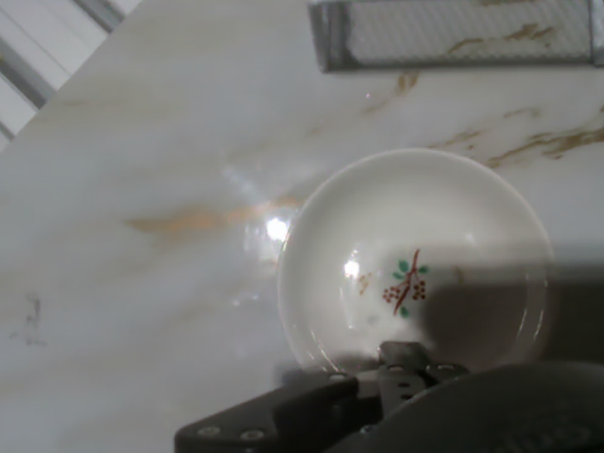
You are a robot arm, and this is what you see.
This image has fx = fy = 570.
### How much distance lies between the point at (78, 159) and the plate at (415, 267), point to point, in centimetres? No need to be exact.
Somewhere around 15 centimetres.

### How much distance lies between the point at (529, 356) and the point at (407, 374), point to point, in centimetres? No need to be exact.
Somewhere around 10 centimetres.

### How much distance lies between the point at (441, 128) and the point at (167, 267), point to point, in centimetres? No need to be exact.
Somewhere around 13 centimetres.

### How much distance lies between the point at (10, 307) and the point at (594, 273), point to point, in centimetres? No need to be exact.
Somewhere around 24 centimetres.

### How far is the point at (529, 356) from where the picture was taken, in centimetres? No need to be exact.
21 centimetres or so.

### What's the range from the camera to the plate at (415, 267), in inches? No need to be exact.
Maybe 9 inches.

